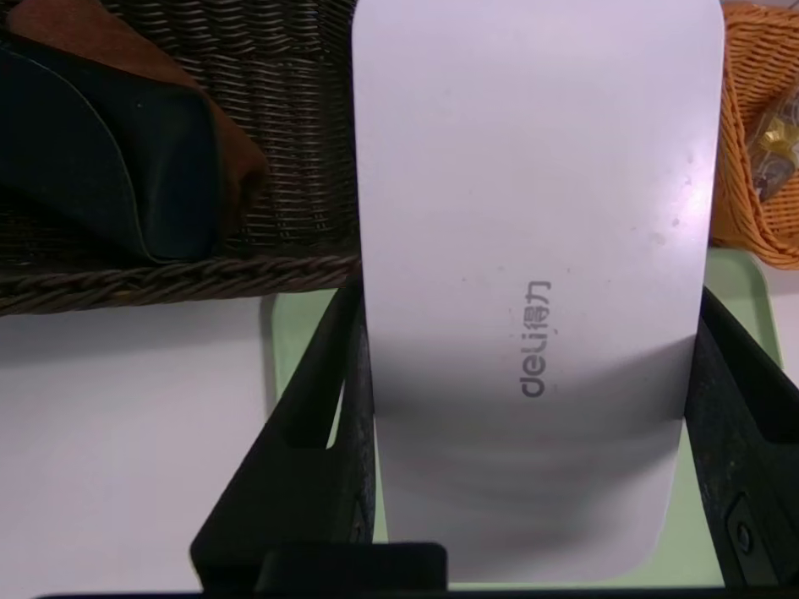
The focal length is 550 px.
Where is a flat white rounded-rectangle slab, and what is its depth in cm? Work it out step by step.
Location: (533, 201)
Edge pixels: (363, 286), (702, 286)
Span in the image = 702 − 363 = 339 px
Real span ≈ 6.5 cm
Distance from the camera = focal length × real span ÷ span in the image = 550 × 6.5 ÷ 339 = 10.5 cm
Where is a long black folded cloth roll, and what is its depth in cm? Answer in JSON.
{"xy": [67, 150], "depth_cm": 21.0}
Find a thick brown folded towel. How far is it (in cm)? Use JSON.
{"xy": [109, 42], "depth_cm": 25.2}
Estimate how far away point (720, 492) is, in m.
0.094
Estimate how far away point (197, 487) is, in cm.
30.2
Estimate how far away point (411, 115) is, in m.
0.093
